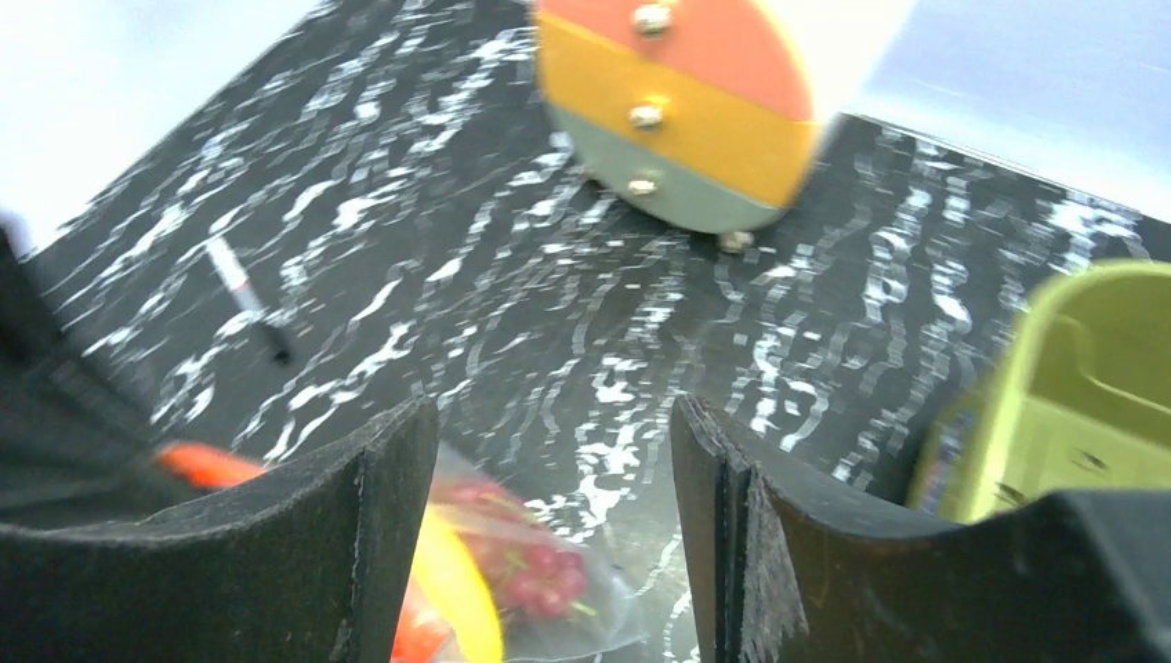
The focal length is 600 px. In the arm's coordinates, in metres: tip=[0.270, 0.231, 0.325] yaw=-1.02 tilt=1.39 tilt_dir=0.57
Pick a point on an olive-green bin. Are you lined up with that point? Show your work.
Olive-green bin: at (1062, 421)
Spot straight below the gripper: (608, 576)
Error right in the image ≈ 0.329 m
Error up in the image ≈ 0.092 m
Image right, in the arm's axes = (cos(yaw), sin(yaw)) = (cos(-1.02), sin(-1.02)) = (0.523, -0.852)
Image up, in the arm's axes = (-sin(yaw), cos(yaw)) = (0.852, 0.523)
Move = error right · image right + error up · image up = 0.329 · (0.523, -0.852) + 0.092 · (0.852, 0.523) = (0.250, -0.232) m
Goal = tip + move = (0.270, 0.231) + (0.250, -0.232) = (0.520, -0.001) m
Distance to move = √(0.250² + (-0.232)²) = 0.341 m
Lined up (within 0.02 m)? 0.341 ≥ 0.02, so no
